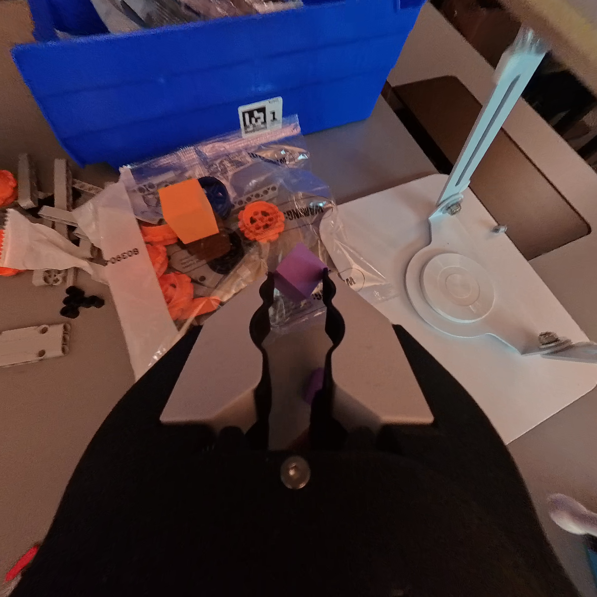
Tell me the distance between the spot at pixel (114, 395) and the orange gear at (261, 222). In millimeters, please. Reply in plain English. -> Measured in 3D, the distance from the spot at pixel (114, 395) to the orange gear at (261, 222) is 167 millimeters.
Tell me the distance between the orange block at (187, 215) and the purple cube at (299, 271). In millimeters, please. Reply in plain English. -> Measured in 3D, the distance from the orange block at (187, 215) to the purple cube at (299, 271) is 78 millimeters.
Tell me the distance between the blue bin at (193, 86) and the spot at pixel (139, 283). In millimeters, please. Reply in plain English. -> Measured in 3D, the distance from the blue bin at (193, 86) to the spot at pixel (139, 283) is 145 millimeters.
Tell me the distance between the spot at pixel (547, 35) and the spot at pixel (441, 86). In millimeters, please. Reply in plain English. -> Measured in 3D, the distance from the spot at pixel (547, 35) to the spot at pixel (441, 86) is 306 millimeters.
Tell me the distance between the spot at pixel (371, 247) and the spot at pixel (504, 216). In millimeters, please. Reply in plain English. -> Measured in 3D, the distance from the spot at pixel (371, 247) to the spot at pixel (504, 216) is 150 millimeters.
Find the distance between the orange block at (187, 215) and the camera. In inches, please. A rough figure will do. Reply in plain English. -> The orange block at (187, 215) lies at roughly 6 inches from the camera.
